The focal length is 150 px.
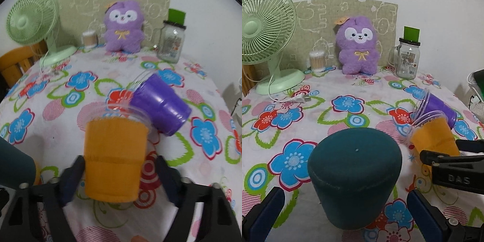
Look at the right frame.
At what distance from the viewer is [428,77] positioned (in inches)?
21.24

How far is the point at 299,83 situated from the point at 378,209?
423 millimetres

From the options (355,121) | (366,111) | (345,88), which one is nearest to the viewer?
(355,121)

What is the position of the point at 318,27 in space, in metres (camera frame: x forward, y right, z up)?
(0.433, -0.143, 0.343)

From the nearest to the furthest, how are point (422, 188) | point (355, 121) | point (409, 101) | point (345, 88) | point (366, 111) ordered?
point (422, 188)
point (355, 121)
point (366, 111)
point (409, 101)
point (345, 88)

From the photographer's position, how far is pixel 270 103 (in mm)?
325

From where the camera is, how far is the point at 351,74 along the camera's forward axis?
474mm

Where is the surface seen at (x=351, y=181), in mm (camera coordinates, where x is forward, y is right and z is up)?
(73, -6, -32)

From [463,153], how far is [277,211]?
11.93 inches

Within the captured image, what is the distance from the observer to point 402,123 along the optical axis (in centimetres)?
28.4

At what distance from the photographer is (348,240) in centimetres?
12.0

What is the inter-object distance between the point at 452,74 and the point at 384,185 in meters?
0.82

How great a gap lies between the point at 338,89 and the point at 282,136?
0.660ft

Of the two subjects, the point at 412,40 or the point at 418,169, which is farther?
the point at 412,40

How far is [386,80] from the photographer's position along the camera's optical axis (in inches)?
17.81

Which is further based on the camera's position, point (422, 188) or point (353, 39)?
point (353, 39)

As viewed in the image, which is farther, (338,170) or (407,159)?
(407,159)

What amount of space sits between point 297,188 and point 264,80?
16.13 inches

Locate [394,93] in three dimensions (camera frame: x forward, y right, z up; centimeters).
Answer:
(38.7, 8.6, 7.6)

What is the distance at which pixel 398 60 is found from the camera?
456 mm

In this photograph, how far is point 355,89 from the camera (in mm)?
387

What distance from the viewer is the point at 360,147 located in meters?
0.09

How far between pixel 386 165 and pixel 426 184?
0.14 meters
